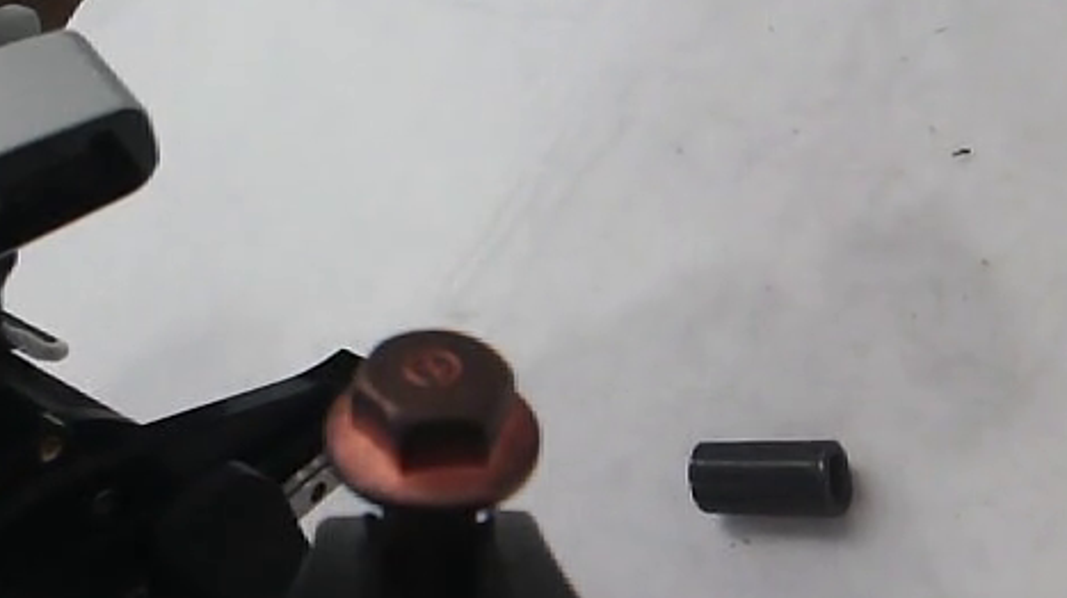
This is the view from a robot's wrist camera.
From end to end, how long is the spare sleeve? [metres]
Roughly 0.037 m at its longest.
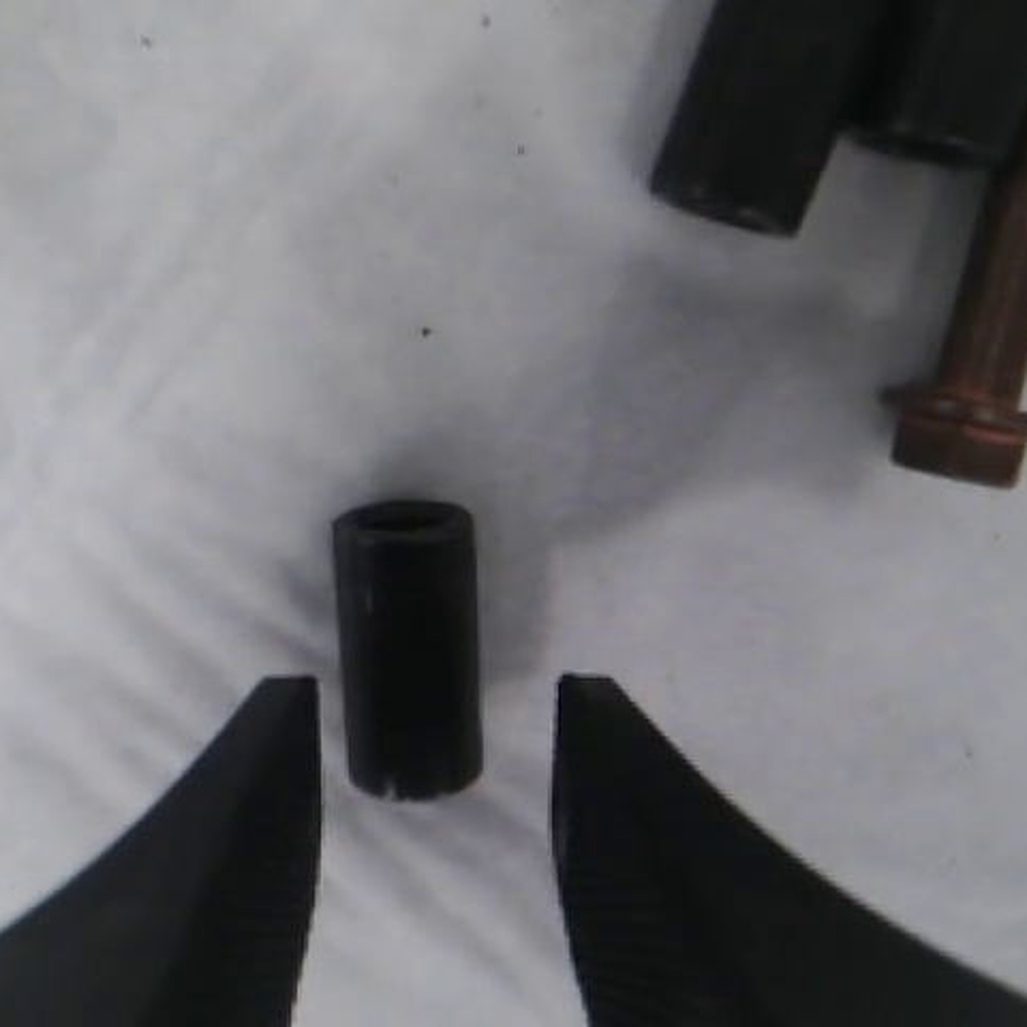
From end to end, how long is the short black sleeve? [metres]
Roughly 0.037 m at its longest.
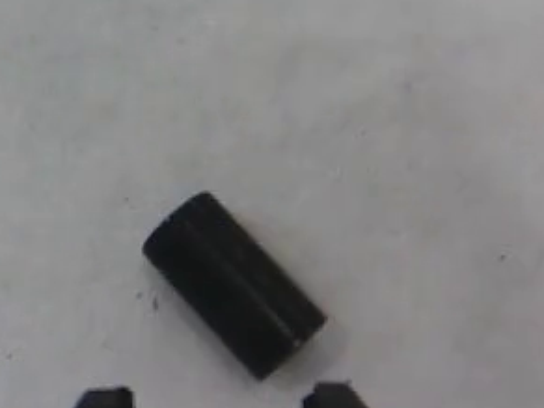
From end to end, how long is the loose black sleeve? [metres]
Roughly 0.033 m at its longest.
